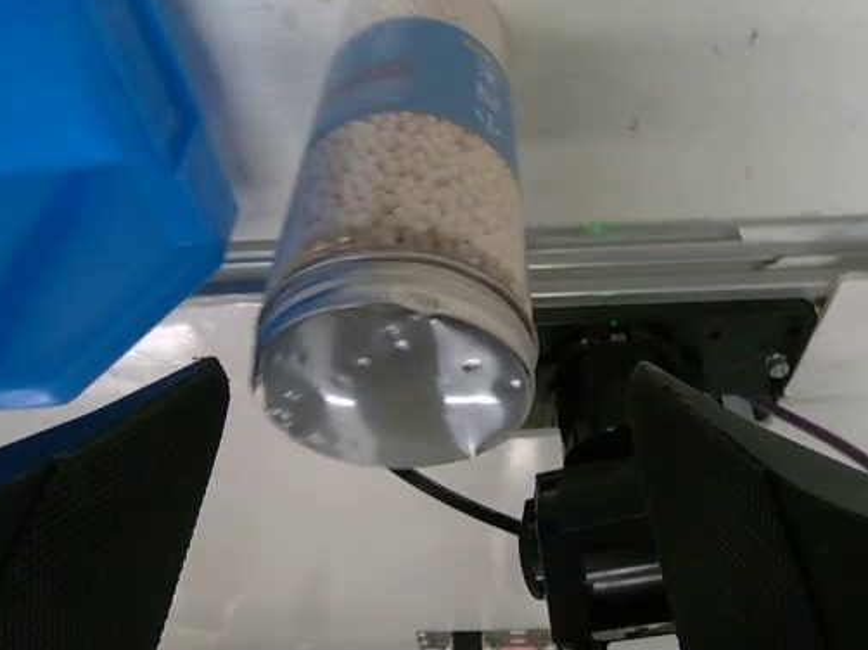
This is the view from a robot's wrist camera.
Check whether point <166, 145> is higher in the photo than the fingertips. yes
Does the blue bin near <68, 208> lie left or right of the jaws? left
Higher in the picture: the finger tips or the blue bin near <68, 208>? the blue bin near <68, 208>
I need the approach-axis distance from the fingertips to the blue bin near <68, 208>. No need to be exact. 4 in
